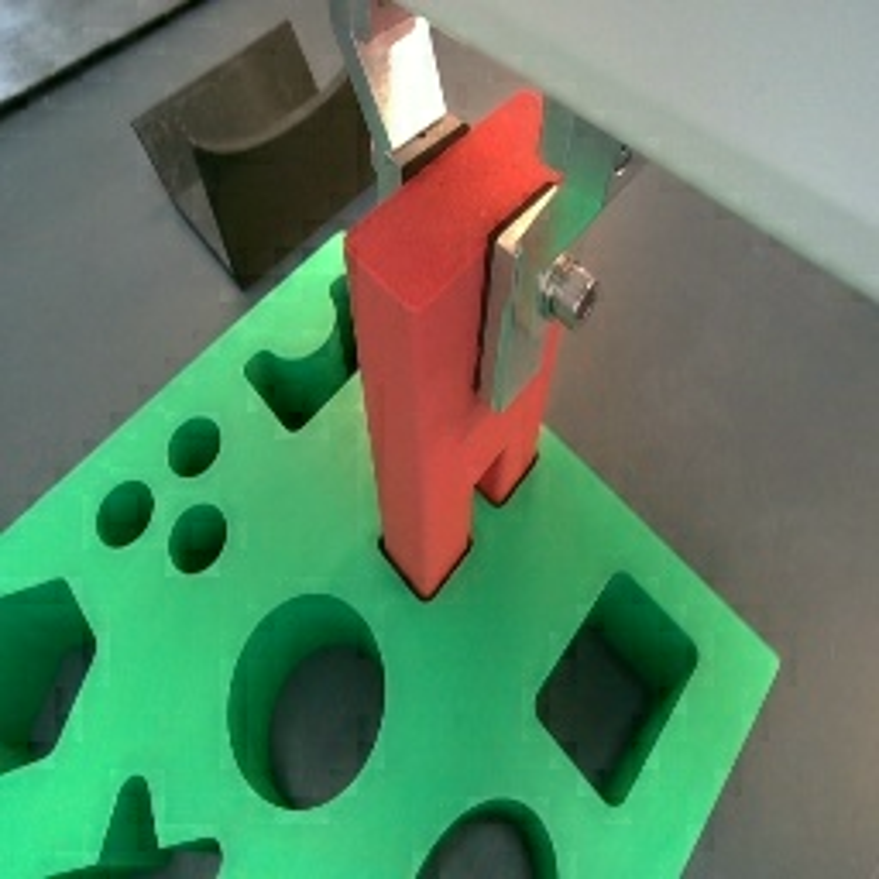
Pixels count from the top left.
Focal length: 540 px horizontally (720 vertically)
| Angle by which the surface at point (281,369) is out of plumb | 4° |
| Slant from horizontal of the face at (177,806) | 0° |
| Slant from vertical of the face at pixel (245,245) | 1° |
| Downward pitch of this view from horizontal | 59° |
